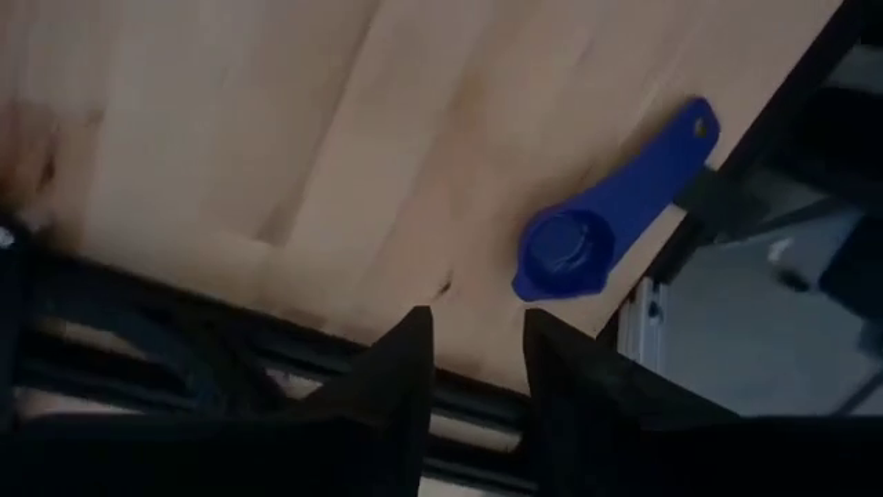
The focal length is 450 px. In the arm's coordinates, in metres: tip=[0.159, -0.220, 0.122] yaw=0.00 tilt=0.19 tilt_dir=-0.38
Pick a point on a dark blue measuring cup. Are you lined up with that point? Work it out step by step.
Dark blue measuring cup: pixel (581, 234)
Going straight down, the gripper lands at: (417, 184)
Error right in the picture ≈ 0.088 m
Error up in the picture ≈ -0.030 m
Picture right, in the arm's axes = (cos(yaw), sin(yaw)) = (cos(0.00), sin(0.00)) = (1.000, 0.000)
Picture up, in the arm's axes = (-sin(yaw), cos(yaw)) = (0.000, 1.000)
Move = error right × picture right + error up × picture up = 0.088 × (1.000, 0.000) + (-0.030) × (0.000, 1.000) = (0.088, -0.030) m
New position = tip + move = (0.159, -0.220) + (0.088, -0.030) = (0.247, -0.250) m
Distance to move = √(0.088² + (-0.030)²) = 0.093 m
Lined up (within 0.02 m)? 0.093 ≥ 0.02, so no
